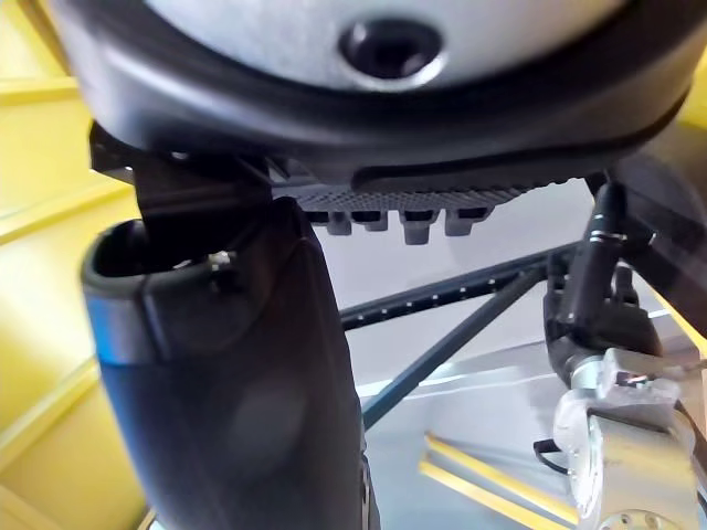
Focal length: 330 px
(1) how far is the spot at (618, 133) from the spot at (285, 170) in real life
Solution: 57 millimeters
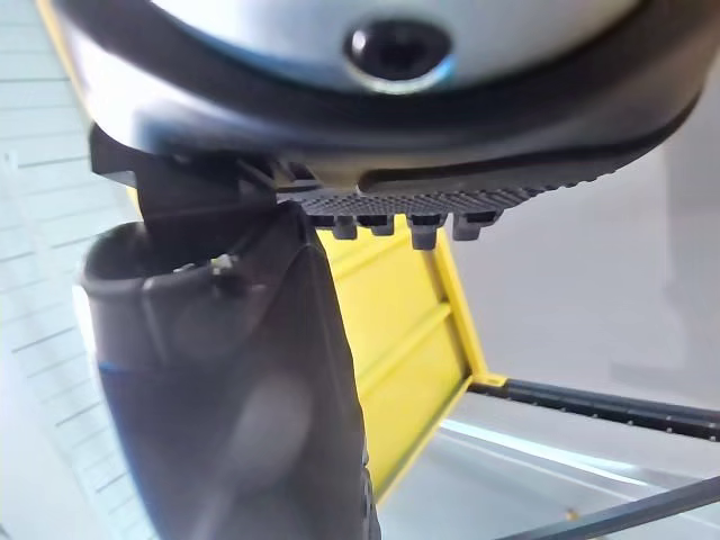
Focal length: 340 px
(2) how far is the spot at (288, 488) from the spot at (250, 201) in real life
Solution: 53 millimeters
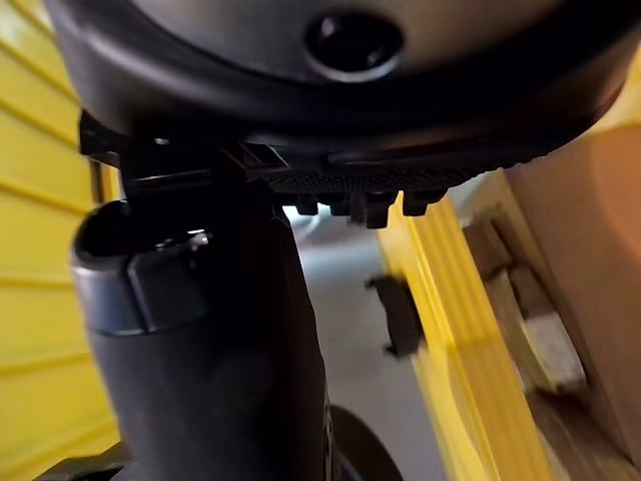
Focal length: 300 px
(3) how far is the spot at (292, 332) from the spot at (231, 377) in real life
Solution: 16 millimeters
